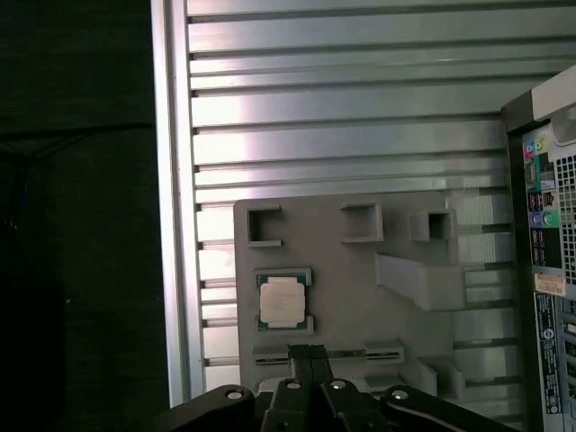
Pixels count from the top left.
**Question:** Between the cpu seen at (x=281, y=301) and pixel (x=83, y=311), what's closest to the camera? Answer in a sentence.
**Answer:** The cpu seen at (x=281, y=301) sits closer.

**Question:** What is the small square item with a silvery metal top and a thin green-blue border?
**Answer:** A computer processor (CPU).

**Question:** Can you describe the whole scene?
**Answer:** A grey fixture with raised holders sits on a shiny metal surface with long parallel grooves, and a processor rests in one of the holders. Part of a computer with colourful ports is visible on the right, while the area to the left is very dark. A black gripper reaches in from the bottom edge.

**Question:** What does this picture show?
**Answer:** It shows a robot gripper's view of a grey fixture holding a computer processor on a slotted metal table, with part of a computer case at the right edge.

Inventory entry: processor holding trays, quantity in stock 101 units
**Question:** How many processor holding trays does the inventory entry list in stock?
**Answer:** The entry lists 101 units in stock.

